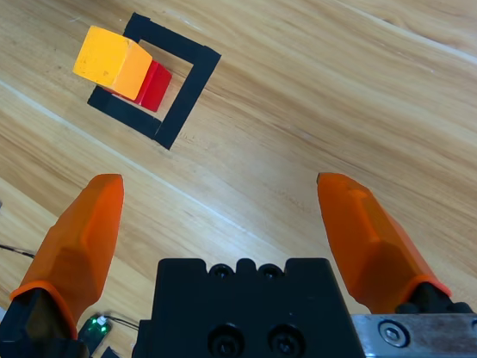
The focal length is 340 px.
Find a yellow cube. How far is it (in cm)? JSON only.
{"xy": [110, 60], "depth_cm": 25.3}
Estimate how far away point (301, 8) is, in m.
0.301
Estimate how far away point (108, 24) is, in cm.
34.2
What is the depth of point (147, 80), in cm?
28.8
